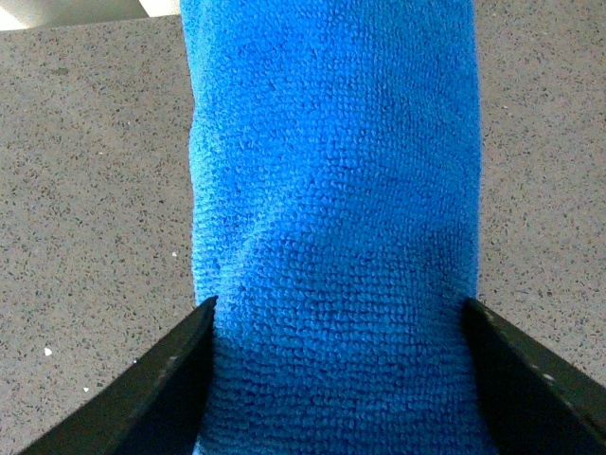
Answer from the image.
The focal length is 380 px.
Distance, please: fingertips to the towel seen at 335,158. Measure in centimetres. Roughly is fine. 4
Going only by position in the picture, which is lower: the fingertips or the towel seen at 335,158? the fingertips
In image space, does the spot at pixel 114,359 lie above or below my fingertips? below
